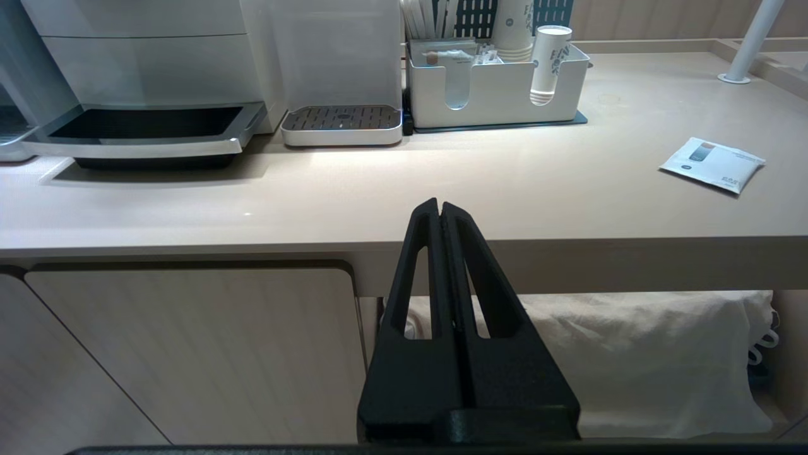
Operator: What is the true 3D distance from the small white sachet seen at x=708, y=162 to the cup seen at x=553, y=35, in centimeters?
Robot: About 28.9 cm, straight-line.
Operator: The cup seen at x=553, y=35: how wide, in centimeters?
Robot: Probably around 4.6 cm.
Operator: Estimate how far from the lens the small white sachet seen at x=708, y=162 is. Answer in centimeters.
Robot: It's 58.1 cm away.
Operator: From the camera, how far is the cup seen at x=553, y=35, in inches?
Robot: It's 24.4 in away.
